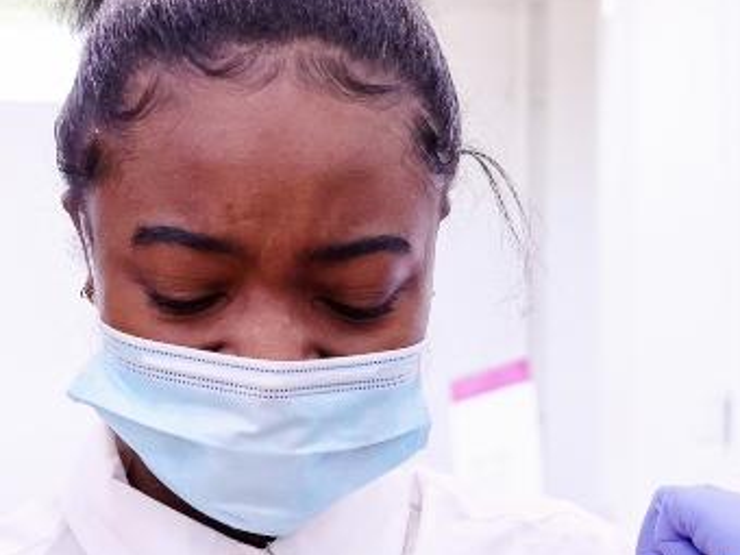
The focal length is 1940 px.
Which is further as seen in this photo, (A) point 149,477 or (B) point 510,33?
(B) point 510,33

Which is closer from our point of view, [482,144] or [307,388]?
[307,388]

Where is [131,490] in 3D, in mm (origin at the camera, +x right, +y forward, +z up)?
(-143, 1156, -128)

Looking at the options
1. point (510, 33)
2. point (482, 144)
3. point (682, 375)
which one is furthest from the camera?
point (510, 33)

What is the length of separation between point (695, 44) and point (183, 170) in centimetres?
698

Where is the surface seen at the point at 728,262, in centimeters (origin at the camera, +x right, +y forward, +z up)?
(134, 735, 5)

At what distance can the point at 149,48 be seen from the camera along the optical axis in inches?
47.0

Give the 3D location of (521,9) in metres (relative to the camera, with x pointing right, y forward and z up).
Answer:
(0.84, 11.08, 1.50)

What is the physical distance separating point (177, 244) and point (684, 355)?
7.18 m

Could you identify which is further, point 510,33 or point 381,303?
point 510,33

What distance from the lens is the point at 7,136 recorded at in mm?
10609

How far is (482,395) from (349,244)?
5936 millimetres

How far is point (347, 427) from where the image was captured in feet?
3.73

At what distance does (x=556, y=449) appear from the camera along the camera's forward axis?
34.9 feet

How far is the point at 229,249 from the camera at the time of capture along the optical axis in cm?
112

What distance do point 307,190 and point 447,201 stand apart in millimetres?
170

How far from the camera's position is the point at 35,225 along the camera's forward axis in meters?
10.6

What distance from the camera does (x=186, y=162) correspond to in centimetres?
114

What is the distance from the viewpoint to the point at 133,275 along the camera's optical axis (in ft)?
3.79

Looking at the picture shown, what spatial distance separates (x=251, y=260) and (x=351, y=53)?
0.49 feet

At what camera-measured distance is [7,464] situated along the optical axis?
34.5ft

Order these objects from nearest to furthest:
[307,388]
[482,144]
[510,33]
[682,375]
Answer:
[307,388] < [482,144] < [682,375] < [510,33]

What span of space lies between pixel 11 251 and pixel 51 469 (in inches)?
47.9
